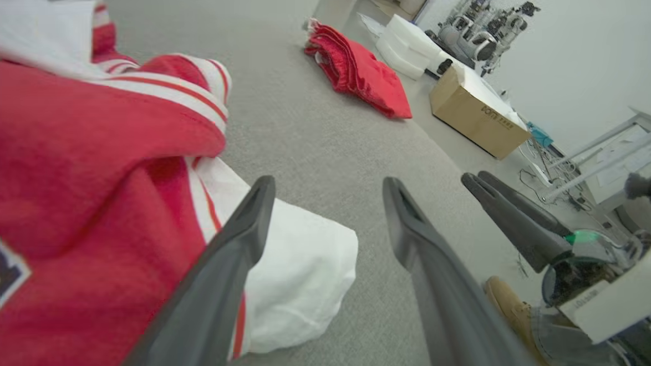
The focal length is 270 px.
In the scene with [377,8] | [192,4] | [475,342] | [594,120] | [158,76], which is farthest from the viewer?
[377,8]

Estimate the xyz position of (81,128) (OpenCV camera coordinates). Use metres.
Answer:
(-0.084, -0.019, 0.088)

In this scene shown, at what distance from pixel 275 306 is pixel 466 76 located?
203.4cm

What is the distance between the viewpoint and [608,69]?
2.493m

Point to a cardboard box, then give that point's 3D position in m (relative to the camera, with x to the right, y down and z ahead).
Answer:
(477, 113), at (0.908, -0.418, 1.587)

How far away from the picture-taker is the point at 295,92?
311 mm

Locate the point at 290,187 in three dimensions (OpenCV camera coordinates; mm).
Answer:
(-27, 3, 215)

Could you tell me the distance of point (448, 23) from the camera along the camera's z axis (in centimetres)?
294.9

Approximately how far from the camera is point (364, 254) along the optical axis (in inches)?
8.68

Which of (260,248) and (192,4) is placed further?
(192,4)

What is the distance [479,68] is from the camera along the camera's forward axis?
2.395 metres

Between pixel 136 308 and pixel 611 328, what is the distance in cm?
22.2

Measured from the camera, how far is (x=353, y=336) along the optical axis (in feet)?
0.584

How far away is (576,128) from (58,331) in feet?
13.056

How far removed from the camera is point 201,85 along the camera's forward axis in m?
0.141

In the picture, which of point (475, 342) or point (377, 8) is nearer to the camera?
point (475, 342)

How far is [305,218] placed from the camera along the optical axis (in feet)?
0.543

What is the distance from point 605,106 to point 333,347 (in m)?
3.887
